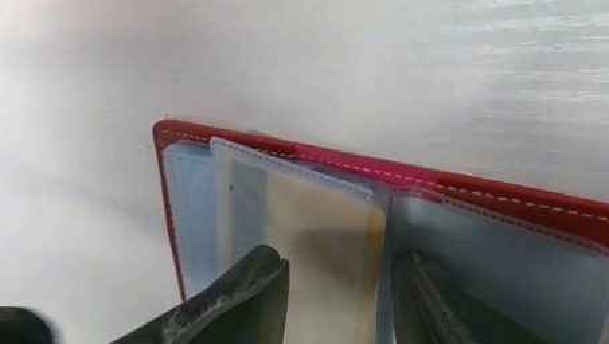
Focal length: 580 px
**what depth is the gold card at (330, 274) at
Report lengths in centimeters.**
Estimated at 16.3 cm.

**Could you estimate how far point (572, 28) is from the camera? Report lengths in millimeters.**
Approximately 111 mm.

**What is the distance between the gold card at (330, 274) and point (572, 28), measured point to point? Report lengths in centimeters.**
My estimate is 9.0 cm.

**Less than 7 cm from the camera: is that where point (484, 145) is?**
No.

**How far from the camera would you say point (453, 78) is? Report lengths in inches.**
Roughly 5.1 in from the viewpoint.

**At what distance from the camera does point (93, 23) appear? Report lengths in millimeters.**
Around 205 mm.

